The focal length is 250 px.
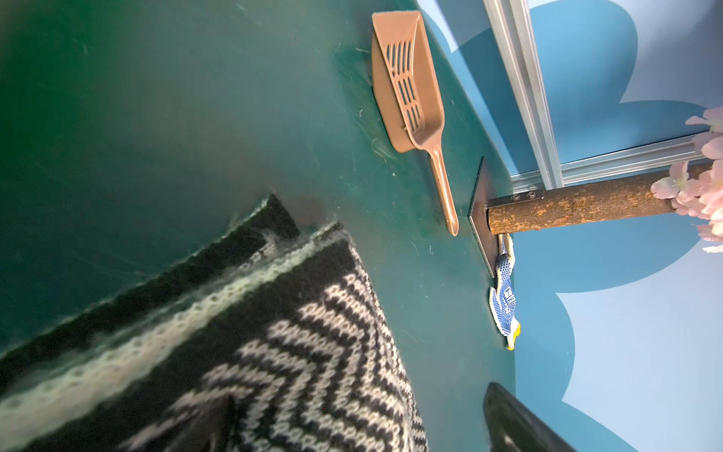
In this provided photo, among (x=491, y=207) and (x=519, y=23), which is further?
(x=491, y=207)

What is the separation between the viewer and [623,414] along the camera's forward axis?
46.3 cm

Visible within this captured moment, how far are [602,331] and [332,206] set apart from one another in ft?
2.068

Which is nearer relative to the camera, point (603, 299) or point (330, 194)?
point (330, 194)

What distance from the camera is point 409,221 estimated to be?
0.762 feet

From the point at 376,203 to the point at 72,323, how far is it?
0.543ft

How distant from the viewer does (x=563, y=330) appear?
20.88 inches

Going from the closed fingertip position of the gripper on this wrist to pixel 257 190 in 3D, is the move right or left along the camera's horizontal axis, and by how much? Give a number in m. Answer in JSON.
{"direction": "left", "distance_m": 0.051}

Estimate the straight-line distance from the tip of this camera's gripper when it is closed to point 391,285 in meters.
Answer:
0.116

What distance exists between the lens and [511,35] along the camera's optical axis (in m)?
0.257

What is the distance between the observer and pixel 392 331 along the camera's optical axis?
0.670ft

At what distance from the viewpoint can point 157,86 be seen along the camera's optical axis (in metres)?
0.099

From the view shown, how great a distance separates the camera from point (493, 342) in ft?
1.325

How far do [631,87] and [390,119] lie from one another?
0.386m

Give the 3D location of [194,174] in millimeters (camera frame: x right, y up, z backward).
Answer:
(-70, 25, -107)

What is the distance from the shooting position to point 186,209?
0.105 metres

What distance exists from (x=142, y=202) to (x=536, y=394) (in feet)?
2.354

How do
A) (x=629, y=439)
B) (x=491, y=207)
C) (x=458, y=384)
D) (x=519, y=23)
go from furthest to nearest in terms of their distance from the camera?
1. (x=629, y=439)
2. (x=491, y=207)
3. (x=458, y=384)
4. (x=519, y=23)

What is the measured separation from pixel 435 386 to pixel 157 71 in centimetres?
29.7

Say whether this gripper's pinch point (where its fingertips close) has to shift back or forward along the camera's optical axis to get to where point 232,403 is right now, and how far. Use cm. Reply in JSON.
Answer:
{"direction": "back", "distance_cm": 1.7}

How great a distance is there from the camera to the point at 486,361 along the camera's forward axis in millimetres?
373

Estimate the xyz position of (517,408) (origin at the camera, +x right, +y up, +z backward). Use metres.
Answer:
(0.047, -0.048, -0.074)

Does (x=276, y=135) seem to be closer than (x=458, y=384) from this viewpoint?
Yes

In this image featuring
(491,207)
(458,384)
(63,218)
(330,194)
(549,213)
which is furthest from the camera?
(491,207)

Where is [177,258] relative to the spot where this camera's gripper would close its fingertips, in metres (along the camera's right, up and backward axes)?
(-0.073, 0.042, -0.006)

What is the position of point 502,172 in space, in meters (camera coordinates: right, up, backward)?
(0.282, 0.116, -0.493)

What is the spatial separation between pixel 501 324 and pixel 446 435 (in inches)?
8.79
